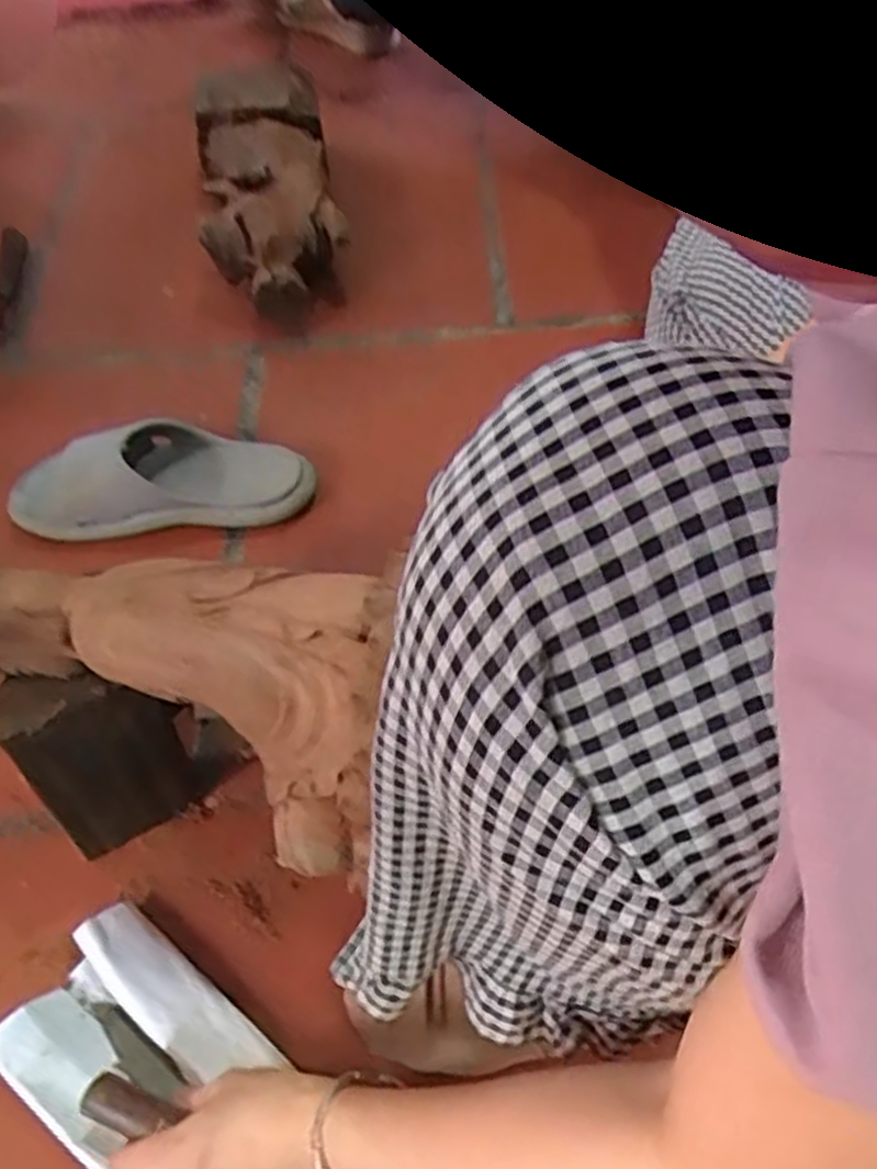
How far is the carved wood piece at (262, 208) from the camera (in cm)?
99.7
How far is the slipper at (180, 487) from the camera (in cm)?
77.4
